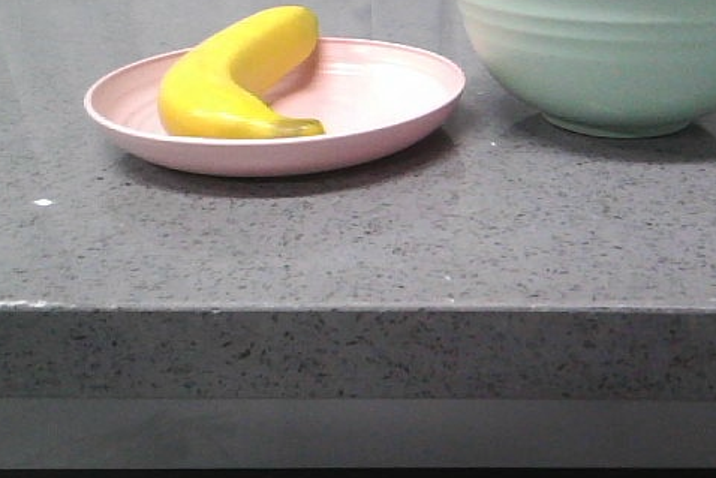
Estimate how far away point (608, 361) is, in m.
0.259
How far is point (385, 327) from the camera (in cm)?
25.5
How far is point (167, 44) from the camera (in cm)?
87.1
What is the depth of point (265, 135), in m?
0.323
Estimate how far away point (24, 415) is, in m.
0.293
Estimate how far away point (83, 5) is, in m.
0.842
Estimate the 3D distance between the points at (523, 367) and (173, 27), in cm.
74.9
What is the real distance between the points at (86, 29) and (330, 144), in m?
0.676
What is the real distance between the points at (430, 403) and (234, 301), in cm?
8.9
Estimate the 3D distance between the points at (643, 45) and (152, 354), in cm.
23.5
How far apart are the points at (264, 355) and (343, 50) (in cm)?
27.7
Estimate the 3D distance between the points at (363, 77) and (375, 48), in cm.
2.3
